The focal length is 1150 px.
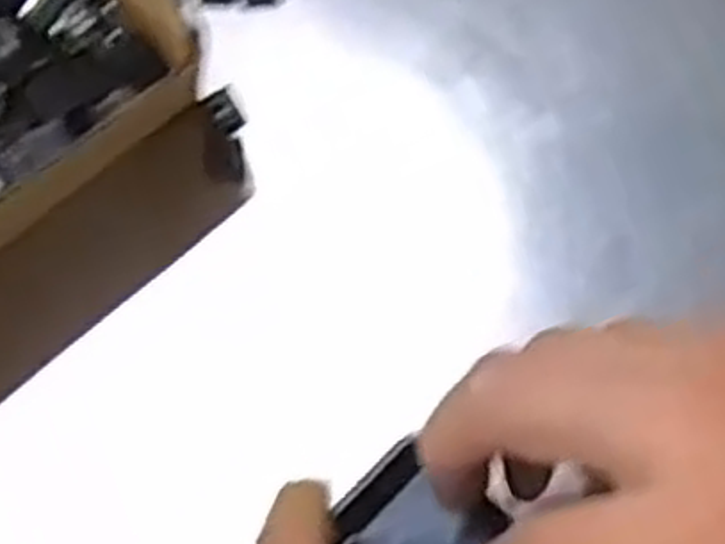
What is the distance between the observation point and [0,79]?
13.73 inches

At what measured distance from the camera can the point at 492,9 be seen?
384 millimetres

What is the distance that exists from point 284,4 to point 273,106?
3.7 cm

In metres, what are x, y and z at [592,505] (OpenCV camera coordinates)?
(0.048, 0.049, 0.242)

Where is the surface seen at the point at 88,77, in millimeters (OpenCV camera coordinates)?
(-81, -58, 352)

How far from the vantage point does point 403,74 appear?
38.4 cm

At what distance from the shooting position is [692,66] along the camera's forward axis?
0.364 m

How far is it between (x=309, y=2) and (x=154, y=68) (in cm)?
6.4

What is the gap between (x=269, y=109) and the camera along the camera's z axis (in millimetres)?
381

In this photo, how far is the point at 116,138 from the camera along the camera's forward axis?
0.346 meters

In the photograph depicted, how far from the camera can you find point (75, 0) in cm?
35.2

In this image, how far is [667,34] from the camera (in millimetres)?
369

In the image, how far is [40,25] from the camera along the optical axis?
0.350 metres

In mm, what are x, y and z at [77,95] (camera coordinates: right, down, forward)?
(-84, -53, 352)
